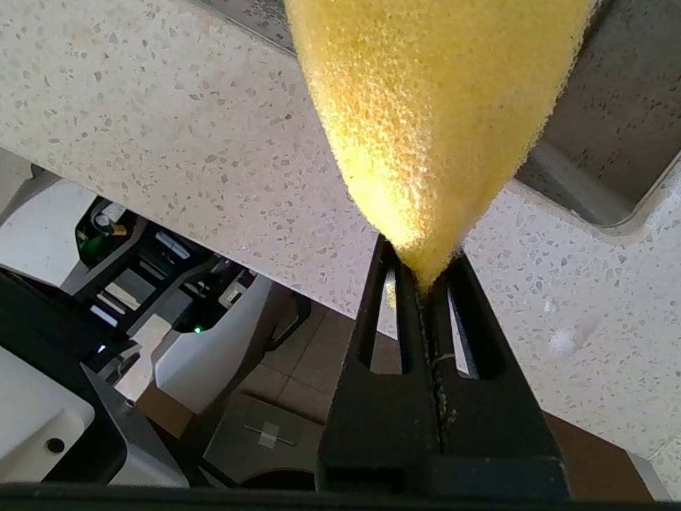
camera range to the surface at <639, 271> - 217 mm
camera range to the surface at <258, 238> - 236 mm
camera range to the surface at <77, 154> - 231 mm
camera range to the surface at <172, 297> - 1025 mm
